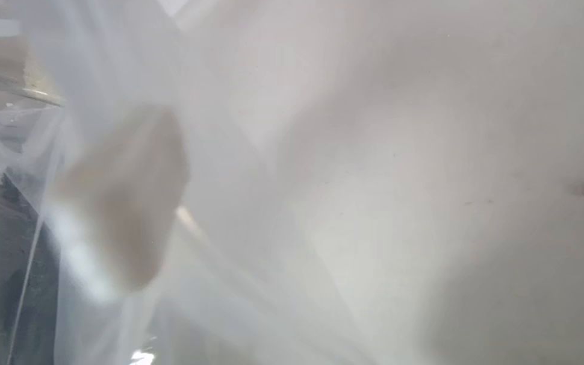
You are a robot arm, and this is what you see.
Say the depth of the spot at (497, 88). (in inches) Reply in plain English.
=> The camera is 3.7in from the spot at (497, 88).
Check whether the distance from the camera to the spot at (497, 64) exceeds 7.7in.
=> nope
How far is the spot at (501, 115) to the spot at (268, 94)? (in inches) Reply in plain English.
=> Roughly 4.0in.
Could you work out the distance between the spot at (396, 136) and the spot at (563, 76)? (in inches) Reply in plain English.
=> The distance is about 1.9in.
